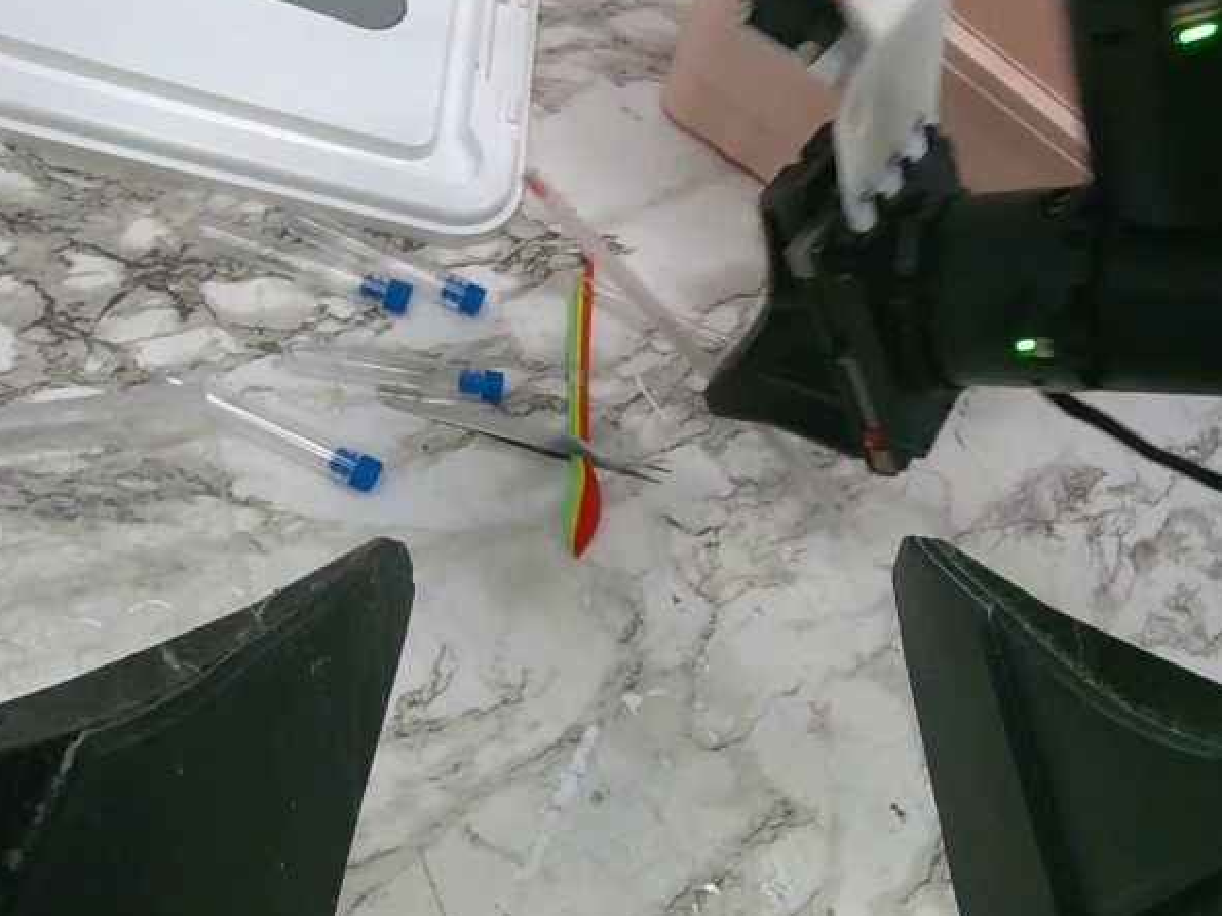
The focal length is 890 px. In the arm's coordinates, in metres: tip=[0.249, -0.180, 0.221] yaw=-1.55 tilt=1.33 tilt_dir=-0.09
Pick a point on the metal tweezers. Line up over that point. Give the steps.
Metal tweezers: pixel (452, 413)
Going straight down, the gripper lands at: (439, 717)
Gap right in the picture ~ -0.009 m
Gap up in the picture ~ 0.119 m
Picture right, in the arm's axes = (cos(yaw), sin(yaw)) = (cos(-1.55), sin(-1.55)) = (0.021, -1.000)
Picture up, in the arm's axes = (-sin(yaw), cos(yaw)) = (1.000, 0.021)
Move = gap right * picture right + gap up * picture up = -0.009 * (0.021, -1.000) + 0.119 * (1.000, 0.021) = (0.119, 0.011) m
Target = tip + move = (0.249, -0.180) + (0.119, 0.011) = (0.368, -0.169) m
Distance to move = sqrt(0.119**2 + 0.011**2) = 0.120 m
Already lined up (within 0.02 m)? 0.120 >= 0.02, so no
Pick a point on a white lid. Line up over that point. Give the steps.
White lid: pixel (113, 50)
Going straight down, the gripper lands at: (439, 717)
Gap right in the picture ~ -0.155 m
Gap up in the picture ~ 0.237 m
Picture right, in the arm's axes = (cos(yaw), sin(yaw)) = (cos(-1.55), sin(-1.55)) = (0.021, -1.000)
Picture up, in the arm's axes = (-sin(yaw), cos(yaw)) = (1.000, 0.021)
Move = gap right * picture right + gap up * picture up = -0.155 * (0.021, -1.000) + 0.237 * (1.000, 0.021) = (0.234, 0.160) m
Target = tip + move = (0.249, -0.180) + (0.234, 0.160) = (0.483, -0.020) m
Distance to move = sqrt(0.234**2 + 0.160**2) = 0.283 m
Already lined up (within 0.02 m)? 0.283 >= 0.02, so no
